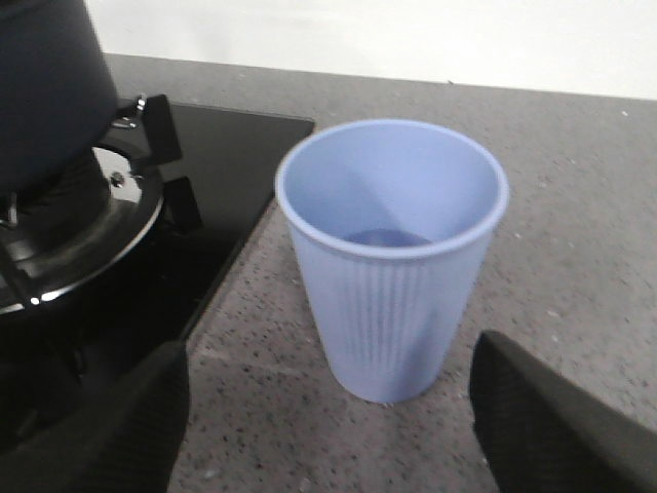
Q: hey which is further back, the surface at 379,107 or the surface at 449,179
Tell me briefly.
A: The surface at 379,107.
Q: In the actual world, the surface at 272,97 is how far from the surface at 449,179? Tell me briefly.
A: Straight line: 29.9 cm.
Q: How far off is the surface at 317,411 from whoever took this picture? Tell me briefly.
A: Maybe 23.3 cm.
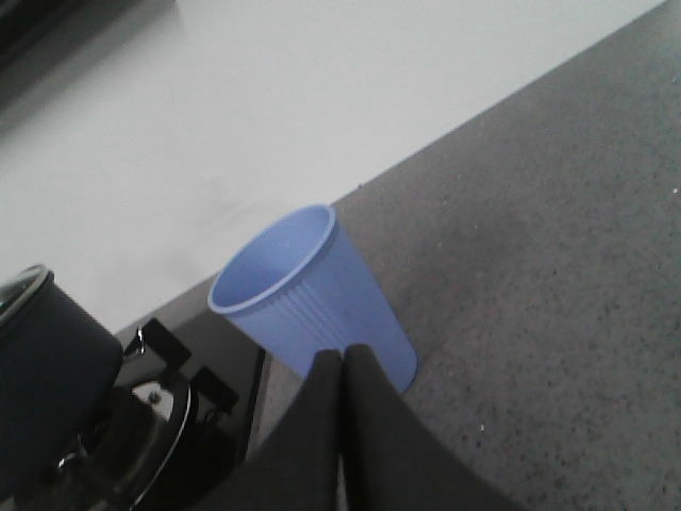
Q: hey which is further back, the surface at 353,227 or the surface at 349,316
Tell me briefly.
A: The surface at 353,227.
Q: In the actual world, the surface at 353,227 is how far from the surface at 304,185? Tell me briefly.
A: Straight line: 10.7 cm.
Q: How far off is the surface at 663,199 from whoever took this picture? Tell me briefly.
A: Maybe 30.0 cm.
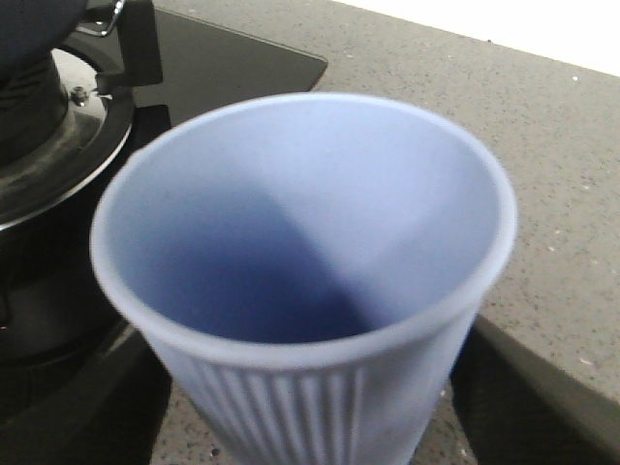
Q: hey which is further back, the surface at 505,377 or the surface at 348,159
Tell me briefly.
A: The surface at 348,159.
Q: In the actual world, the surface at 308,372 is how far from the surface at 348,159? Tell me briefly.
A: Straight line: 6.5 cm.
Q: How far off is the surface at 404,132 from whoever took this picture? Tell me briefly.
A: Maybe 10.5 cm.
